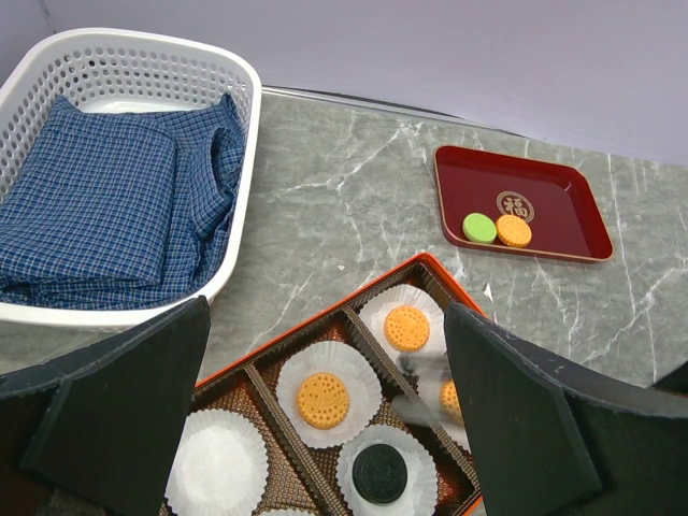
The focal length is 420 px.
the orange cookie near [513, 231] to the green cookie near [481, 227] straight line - 4.3 centimetres
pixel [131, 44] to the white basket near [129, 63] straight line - 2.4 centimetres
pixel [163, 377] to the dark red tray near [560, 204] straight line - 61.2 centimetres
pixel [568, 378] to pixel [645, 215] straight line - 69.0 centimetres
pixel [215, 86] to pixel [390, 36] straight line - 24.1 centimetres
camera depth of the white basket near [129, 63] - 49.8 centimetres
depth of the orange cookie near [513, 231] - 53.3 centimetres
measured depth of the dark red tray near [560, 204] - 59.7 centimetres
